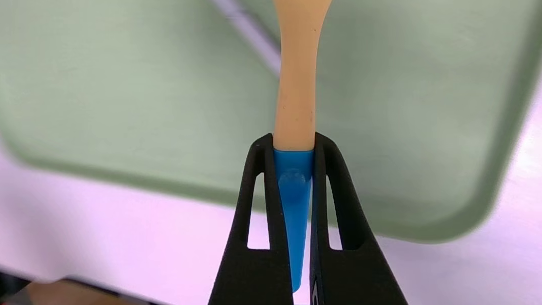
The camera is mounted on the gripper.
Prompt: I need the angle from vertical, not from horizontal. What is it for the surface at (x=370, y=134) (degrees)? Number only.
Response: 90

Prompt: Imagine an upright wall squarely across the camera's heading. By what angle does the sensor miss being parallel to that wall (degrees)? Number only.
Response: 63

